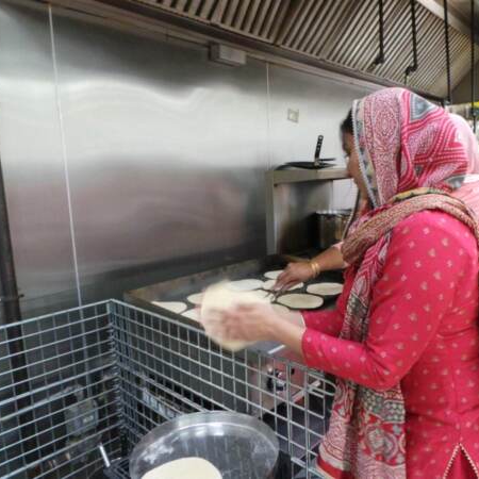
| true distance the surface at x=233, y=163 to the metal shelf seen at x=307, y=175 | 41 cm |
| closer one (the surface at x=64, y=64, the metal shelf seen at x=307, y=175) | the surface at x=64, y=64 |
| nearer to lens (the surface at x=417, y=227 / the surface at x=233, y=163) | the surface at x=417, y=227 |
| measured depth of the surface at x=193, y=228 | 261 cm |
| Euclidean distance the surface at x=193, y=228 to the surface at x=64, y=64 | 93 cm |
